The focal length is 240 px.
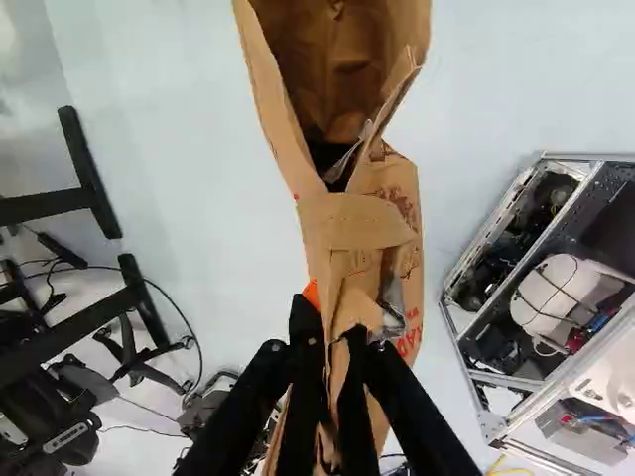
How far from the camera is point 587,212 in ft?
1.529

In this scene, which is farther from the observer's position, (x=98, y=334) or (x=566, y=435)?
(x=98, y=334)

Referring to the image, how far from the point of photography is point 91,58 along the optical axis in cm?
87.3

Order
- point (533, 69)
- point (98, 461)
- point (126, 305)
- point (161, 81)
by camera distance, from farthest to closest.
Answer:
point (98, 461)
point (126, 305)
point (161, 81)
point (533, 69)

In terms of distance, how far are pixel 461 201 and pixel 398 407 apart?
85.4cm

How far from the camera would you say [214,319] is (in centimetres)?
124.2

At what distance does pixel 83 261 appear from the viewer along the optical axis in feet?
4.233

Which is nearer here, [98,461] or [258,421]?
[258,421]

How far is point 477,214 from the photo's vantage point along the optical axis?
81.0cm

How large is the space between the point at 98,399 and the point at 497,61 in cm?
194.0

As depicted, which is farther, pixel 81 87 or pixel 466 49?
pixel 81 87

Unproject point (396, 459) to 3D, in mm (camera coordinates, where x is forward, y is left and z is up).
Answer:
(1333, -395, -1215)

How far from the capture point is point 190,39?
78.3cm

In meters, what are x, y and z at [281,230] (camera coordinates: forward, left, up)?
(0.976, 0.188, 0.069)

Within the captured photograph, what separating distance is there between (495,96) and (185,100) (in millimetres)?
1035

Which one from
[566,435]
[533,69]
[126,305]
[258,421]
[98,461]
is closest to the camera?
[258,421]

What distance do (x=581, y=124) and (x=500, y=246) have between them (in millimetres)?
409

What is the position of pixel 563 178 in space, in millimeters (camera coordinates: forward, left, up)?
(624, -634, 186)

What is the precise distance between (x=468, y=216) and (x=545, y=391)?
22.77 inches

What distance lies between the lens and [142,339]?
1407 mm

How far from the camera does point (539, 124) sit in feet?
2.241

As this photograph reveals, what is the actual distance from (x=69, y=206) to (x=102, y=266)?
0.457 meters

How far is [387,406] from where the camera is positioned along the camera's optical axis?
0.115 m
